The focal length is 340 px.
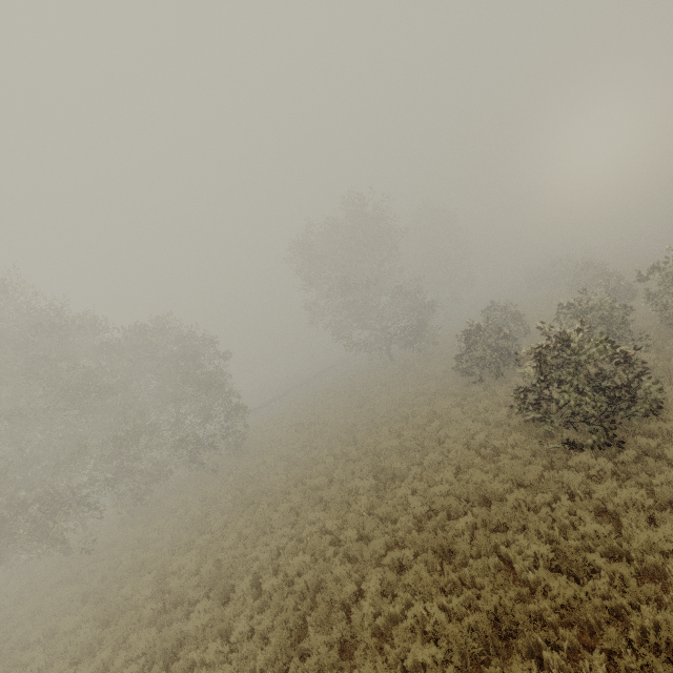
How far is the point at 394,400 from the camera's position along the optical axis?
22.1 metres

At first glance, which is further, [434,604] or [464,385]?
[464,385]

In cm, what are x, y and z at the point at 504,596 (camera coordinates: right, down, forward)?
(315, 489, 632)

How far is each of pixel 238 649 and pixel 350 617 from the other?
308 cm

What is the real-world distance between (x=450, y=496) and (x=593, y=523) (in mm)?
4234

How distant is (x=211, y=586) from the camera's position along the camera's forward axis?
11.0 metres

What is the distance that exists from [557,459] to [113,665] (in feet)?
46.3

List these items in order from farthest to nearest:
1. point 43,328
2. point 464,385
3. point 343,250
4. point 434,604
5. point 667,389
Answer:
point 343,250 → point 464,385 → point 43,328 → point 667,389 → point 434,604

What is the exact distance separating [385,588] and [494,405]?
9491mm

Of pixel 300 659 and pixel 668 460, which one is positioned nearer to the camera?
pixel 300 659

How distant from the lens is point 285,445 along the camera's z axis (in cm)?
2348

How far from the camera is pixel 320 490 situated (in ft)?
48.3

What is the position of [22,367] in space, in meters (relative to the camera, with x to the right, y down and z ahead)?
(-15.92, 1.57, 17.06)

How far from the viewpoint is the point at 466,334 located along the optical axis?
1841 cm

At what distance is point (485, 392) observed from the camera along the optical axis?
17594 mm

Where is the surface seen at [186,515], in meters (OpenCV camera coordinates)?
(-7.92, 9.47, 17.78)

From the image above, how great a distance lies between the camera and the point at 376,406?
23.6 m

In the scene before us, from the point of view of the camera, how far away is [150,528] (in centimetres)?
1781

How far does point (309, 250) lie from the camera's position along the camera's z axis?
108 feet

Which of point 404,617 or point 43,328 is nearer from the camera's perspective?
point 404,617

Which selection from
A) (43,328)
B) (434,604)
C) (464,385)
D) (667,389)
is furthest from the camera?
(464,385)
